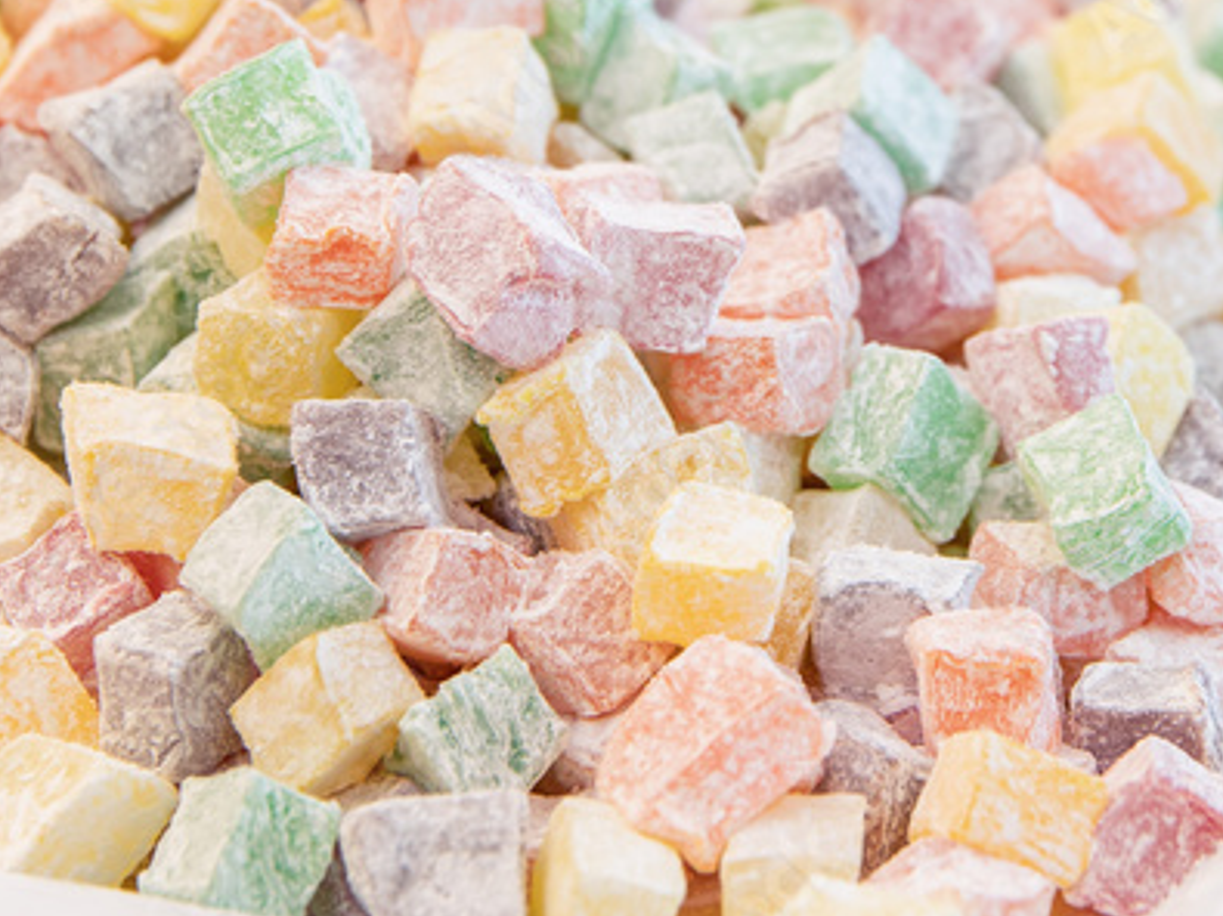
**the camera and the pastel colored candy @ (710, 747) less than 1000 mm apart? Yes or no?**
Yes.

**Tell me how far it is between the pastel colored candy @ (710, 747) and the point at (379, 598).**
43 mm.

**Measure the straight-line distance from the point at (880, 119) to the point at (274, 679).**
105 mm.

**How far off is the point at (465, 586) from whoever took this picture?**
552 mm.

**Please tell me the depth of the point at (880, 119) as seen from the camera.**
601 mm.

